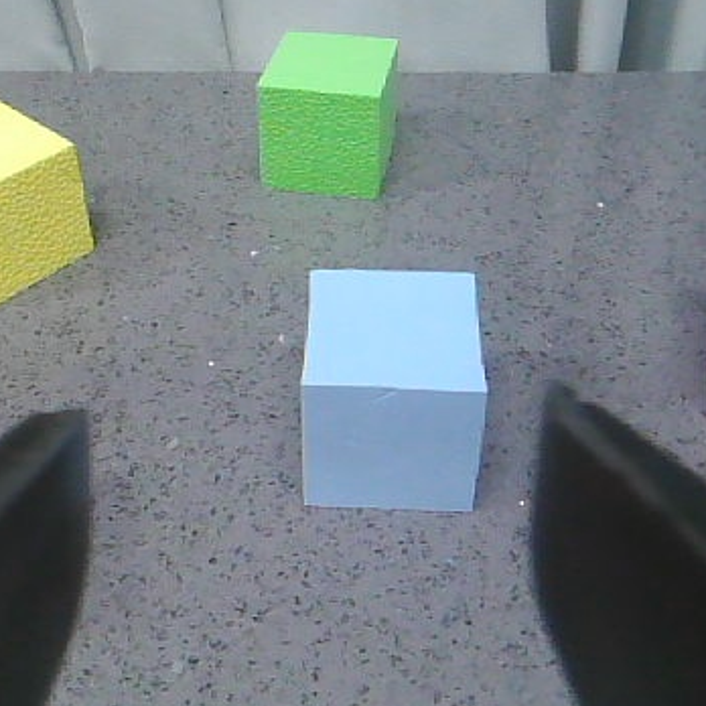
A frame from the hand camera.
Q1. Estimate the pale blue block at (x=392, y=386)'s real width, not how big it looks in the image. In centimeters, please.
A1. 5.8 cm

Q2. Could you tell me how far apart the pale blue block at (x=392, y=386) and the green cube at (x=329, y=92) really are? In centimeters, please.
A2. 19.4 cm

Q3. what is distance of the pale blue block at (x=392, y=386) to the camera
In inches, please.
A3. 12.4 in

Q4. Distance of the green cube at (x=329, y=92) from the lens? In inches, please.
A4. 18.5 in

